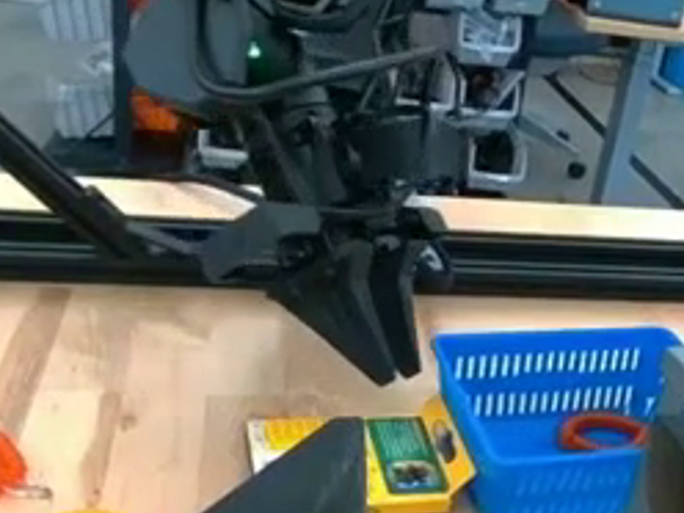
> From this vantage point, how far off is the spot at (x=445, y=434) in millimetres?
482
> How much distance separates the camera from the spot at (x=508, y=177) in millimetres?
2371
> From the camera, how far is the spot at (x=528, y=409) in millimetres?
513
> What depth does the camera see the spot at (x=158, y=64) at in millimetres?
435
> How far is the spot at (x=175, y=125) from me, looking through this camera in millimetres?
2680
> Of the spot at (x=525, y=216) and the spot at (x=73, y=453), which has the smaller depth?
spot at (x=73, y=453)
